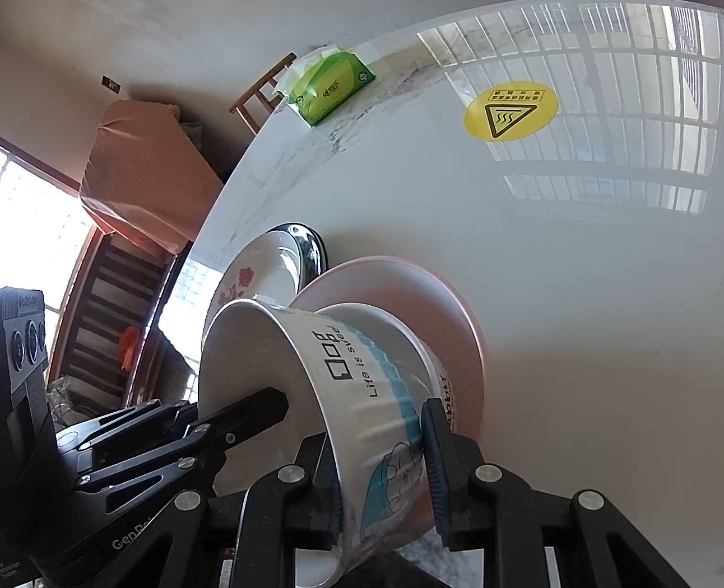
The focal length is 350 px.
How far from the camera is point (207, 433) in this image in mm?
119

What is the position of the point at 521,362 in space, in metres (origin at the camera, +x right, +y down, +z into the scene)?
(0.094, 0.040, 0.186)

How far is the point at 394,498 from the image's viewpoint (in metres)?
0.089

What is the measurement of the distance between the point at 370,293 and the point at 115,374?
2.934 metres

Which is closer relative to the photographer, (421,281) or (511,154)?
(421,281)

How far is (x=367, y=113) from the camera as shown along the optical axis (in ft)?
1.396

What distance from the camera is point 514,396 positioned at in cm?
18.1

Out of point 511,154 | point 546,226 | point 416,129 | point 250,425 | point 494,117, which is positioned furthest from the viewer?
point 416,129

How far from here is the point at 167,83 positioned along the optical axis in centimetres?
164.7

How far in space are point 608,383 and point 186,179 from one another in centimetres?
234.8

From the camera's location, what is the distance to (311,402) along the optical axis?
167mm

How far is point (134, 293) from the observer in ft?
7.822

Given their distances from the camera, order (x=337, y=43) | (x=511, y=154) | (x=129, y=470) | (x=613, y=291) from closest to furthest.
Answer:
(x=129, y=470), (x=613, y=291), (x=511, y=154), (x=337, y=43)

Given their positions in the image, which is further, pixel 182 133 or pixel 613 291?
pixel 182 133

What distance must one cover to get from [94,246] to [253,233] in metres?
2.629

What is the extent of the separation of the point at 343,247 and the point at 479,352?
0.222m

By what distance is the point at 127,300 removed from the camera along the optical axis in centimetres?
234.9

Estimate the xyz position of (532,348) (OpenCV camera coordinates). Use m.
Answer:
(0.101, 0.032, 0.186)

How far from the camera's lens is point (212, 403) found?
5.98 inches

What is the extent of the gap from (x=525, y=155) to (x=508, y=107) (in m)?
0.074

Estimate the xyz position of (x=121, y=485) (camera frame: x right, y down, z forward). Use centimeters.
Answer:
(-8.3, 6.2, 8.1)

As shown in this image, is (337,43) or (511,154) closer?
(511,154)

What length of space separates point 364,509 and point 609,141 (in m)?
0.288
